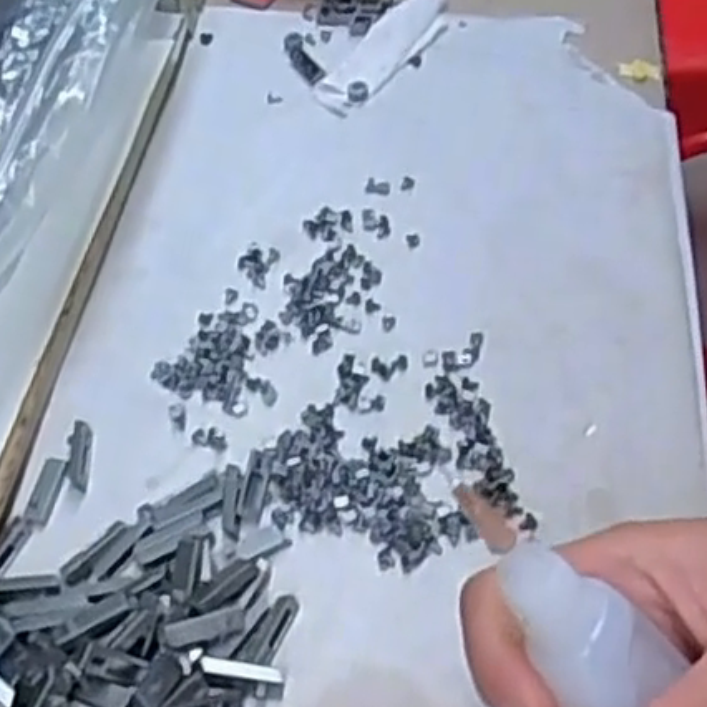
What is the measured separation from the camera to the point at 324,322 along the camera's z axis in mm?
392

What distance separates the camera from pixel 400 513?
0.344m

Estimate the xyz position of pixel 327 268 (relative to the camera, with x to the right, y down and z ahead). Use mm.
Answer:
(-10, -33, 409)

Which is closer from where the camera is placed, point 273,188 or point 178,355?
point 178,355

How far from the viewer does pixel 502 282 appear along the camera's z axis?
40.0 centimetres

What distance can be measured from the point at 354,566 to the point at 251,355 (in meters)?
0.090

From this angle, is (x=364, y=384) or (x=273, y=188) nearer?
(x=364, y=384)

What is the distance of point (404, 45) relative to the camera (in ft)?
1.555

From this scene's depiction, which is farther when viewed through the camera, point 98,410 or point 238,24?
point 238,24

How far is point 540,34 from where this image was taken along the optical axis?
0.474m

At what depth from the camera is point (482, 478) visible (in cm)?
34.8

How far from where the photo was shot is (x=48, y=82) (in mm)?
349

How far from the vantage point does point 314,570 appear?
33.6 centimetres

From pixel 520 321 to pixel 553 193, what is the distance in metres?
0.066

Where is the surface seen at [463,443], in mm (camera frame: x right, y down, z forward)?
(36, 30, 357)

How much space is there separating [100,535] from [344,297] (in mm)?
123

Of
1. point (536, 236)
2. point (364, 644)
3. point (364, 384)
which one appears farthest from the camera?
point (536, 236)

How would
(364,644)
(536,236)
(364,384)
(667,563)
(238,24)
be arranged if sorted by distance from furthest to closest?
1. (238,24)
2. (536,236)
3. (364,384)
4. (364,644)
5. (667,563)

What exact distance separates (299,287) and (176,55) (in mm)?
144

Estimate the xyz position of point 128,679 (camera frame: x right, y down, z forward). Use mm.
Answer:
(-64, 92, 308)

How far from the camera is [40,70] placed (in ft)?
1.142

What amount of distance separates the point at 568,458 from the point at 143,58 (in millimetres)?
250
